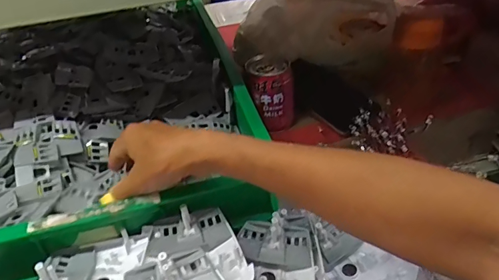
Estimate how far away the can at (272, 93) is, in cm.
56.1
